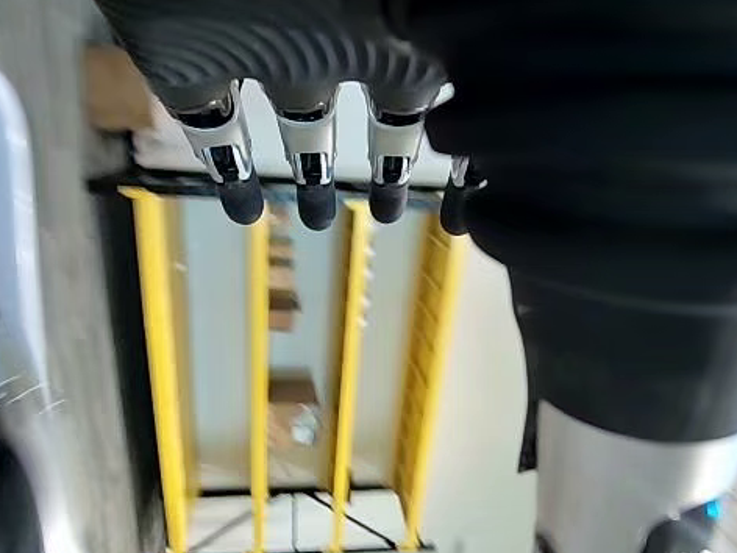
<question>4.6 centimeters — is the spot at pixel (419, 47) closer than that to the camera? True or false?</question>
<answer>False</answer>
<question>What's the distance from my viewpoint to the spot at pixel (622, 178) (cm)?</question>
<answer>Approx. 6.8 centimeters</answer>
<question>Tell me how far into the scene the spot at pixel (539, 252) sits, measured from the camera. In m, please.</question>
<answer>Approx. 0.078 meters</answer>
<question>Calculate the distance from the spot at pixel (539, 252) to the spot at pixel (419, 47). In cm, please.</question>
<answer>Approx. 3.6 centimeters</answer>
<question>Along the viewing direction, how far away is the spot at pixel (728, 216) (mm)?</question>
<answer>Approx. 66 millimeters</answer>
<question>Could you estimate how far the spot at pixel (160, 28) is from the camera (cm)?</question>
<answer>Approx. 9.7 centimeters</answer>
